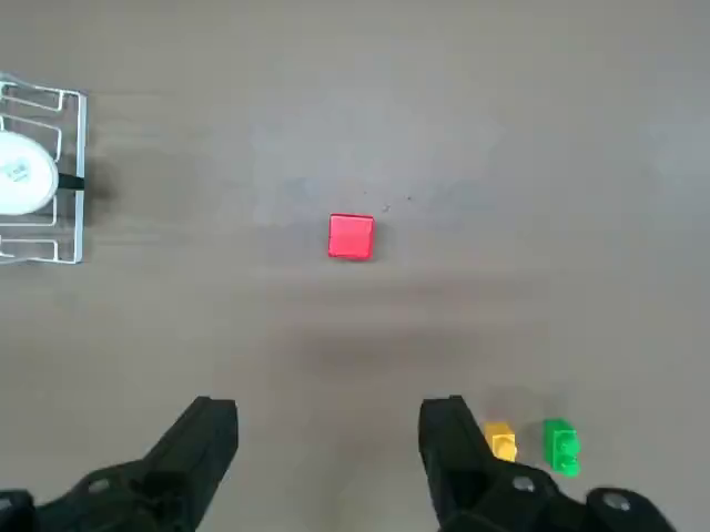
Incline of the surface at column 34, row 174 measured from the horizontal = 25°
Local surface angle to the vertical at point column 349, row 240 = 80°
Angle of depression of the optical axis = 83°
